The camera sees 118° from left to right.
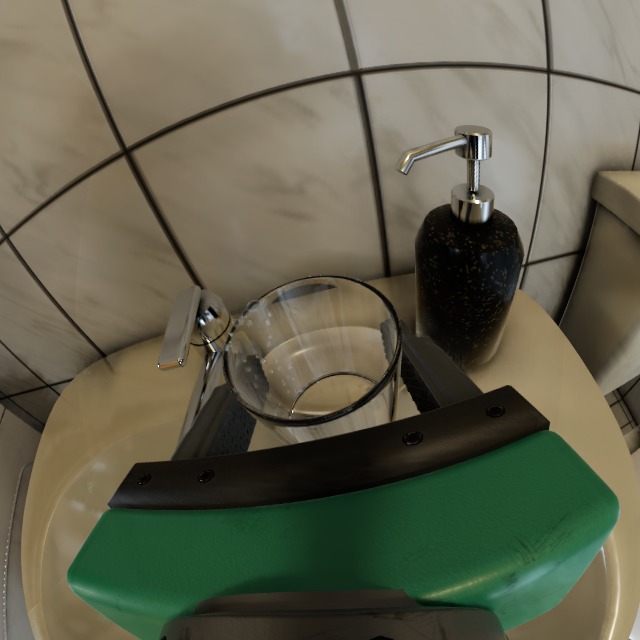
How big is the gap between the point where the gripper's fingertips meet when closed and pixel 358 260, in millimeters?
164

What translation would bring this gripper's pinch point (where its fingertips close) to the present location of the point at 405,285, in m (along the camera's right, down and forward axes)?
(0.088, -0.058, 0.134)

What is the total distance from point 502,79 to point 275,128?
211 millimetres

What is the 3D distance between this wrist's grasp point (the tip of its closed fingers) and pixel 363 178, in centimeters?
16.8

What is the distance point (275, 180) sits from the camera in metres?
0.248

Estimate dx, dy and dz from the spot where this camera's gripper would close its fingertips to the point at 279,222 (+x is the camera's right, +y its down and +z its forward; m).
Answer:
(-0.039, -0.112, 0.093)

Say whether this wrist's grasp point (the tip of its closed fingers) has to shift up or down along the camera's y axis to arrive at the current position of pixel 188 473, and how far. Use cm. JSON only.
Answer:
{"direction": "down", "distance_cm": 1.8}

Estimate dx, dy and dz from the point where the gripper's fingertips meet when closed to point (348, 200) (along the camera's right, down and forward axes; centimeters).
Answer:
(2.4, -13.1, 8.6)

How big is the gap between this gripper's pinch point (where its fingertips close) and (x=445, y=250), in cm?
9.7

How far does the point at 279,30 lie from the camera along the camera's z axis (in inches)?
6.18

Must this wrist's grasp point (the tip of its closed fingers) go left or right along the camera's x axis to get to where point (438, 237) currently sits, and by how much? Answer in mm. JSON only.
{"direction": "right", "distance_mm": 70}

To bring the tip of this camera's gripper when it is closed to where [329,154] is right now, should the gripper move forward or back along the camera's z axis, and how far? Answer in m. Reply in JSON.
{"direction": "forward", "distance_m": 0.052}

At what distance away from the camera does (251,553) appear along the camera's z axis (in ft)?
0.139

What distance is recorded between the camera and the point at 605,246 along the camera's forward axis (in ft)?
0.904

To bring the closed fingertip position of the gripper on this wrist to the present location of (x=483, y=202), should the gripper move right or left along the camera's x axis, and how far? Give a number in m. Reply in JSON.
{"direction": "right", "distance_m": 0.092}

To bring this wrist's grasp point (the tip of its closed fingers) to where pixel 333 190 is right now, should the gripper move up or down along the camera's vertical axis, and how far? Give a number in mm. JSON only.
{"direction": "up", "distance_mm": 137}

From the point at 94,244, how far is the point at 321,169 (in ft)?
0.783

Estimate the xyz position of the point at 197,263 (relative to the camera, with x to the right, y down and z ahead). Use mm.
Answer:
(-124, -57, 296)

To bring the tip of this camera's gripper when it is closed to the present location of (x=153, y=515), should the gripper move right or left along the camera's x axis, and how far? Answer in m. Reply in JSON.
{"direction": "left", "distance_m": 0.040}

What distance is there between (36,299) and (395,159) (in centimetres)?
44.8
